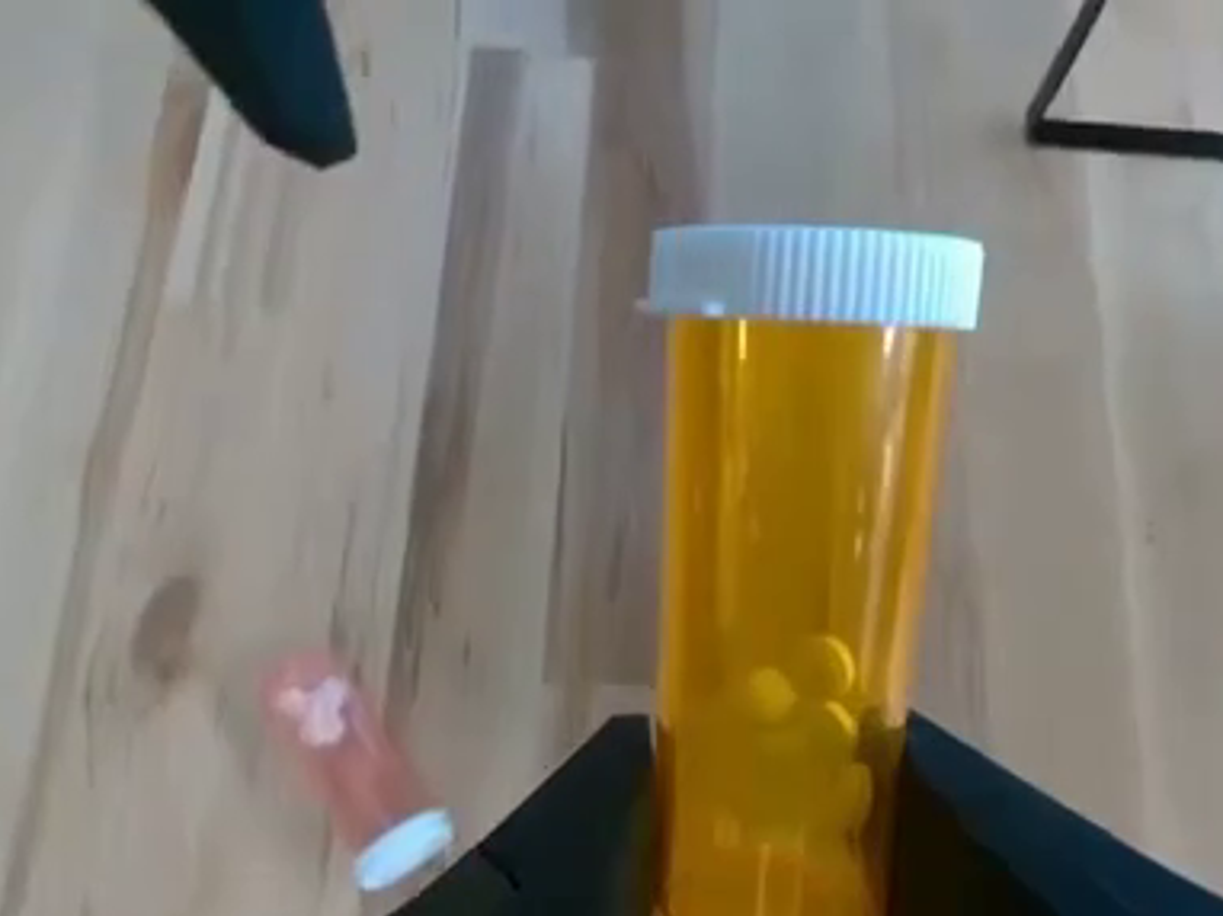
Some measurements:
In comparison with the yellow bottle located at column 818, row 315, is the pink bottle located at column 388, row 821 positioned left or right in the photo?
left

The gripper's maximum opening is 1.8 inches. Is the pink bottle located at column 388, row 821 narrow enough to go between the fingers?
yes

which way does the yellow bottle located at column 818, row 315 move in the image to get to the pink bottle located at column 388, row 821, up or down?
down

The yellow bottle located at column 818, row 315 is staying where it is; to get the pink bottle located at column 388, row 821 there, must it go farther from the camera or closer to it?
closer

